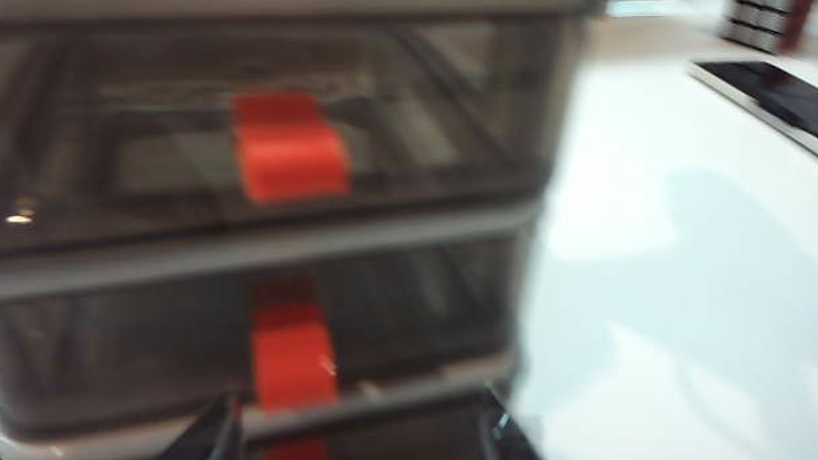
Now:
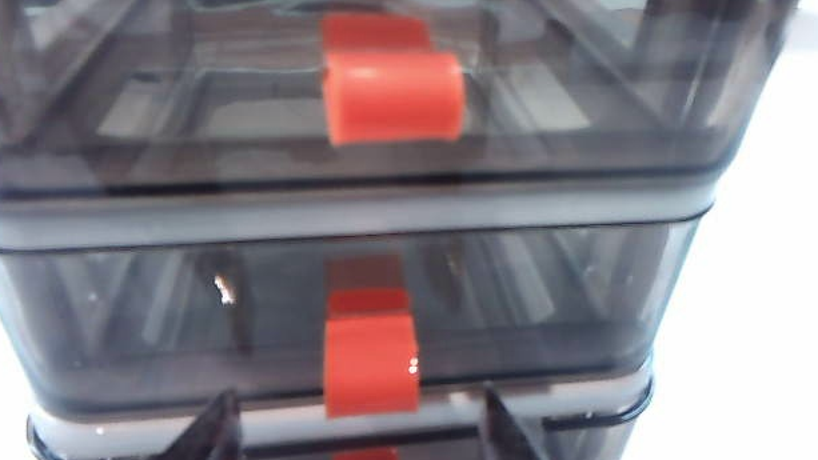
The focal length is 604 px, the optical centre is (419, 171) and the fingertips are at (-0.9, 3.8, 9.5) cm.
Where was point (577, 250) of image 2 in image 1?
[456, 254]
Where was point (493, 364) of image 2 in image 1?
[395, 357]
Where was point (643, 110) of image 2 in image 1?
[494, 145]
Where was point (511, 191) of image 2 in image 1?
[399, 218]
